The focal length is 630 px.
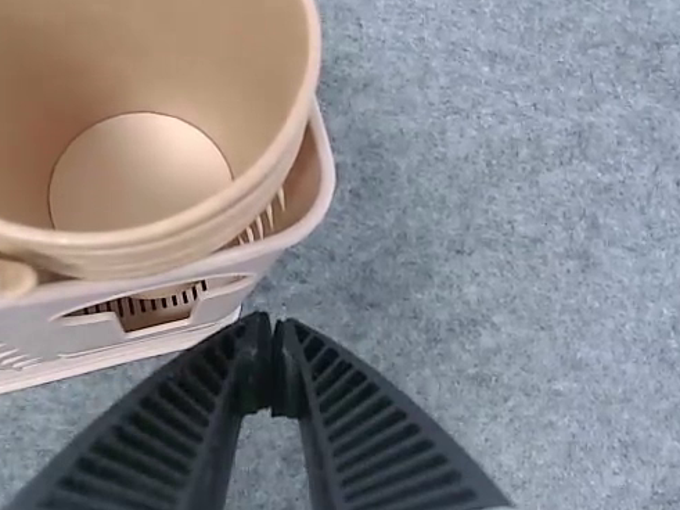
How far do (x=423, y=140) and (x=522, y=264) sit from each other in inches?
3.16

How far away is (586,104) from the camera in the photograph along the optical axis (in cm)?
35.9

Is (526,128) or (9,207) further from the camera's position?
(526,128)

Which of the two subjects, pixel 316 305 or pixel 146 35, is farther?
pixel 316 305

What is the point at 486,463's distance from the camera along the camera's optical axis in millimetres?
294

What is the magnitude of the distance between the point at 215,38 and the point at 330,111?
175 mm

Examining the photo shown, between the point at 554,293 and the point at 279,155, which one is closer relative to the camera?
the point at 279,155

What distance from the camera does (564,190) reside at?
341mm

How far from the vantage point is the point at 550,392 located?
31.1 centimetres

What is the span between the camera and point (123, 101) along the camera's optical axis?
174mm

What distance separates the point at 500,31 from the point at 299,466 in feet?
0.84

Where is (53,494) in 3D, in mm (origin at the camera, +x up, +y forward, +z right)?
(-32, 83, -38)

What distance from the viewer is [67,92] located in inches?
6.24

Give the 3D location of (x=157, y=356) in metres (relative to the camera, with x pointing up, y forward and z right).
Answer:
(-0.043, 0.264, -0.077)

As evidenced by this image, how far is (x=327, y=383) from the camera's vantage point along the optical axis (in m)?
0.12

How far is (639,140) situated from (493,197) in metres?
0.10

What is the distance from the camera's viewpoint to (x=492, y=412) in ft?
0.98

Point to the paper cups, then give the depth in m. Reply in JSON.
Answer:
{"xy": [87, 68], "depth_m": 0.157}
